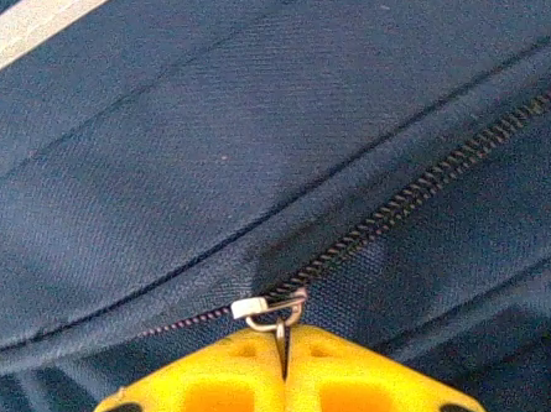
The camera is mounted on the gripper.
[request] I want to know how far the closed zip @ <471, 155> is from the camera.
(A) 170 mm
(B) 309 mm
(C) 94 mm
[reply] C
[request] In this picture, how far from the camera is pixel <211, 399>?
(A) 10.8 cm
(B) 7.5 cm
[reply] B
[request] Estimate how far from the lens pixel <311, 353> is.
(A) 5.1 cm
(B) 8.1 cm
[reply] B
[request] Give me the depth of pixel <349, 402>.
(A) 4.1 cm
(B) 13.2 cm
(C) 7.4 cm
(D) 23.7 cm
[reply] C
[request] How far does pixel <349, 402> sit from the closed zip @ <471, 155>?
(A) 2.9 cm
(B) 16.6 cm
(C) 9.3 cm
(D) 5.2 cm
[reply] D
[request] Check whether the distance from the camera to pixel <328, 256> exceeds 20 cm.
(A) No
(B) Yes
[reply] A
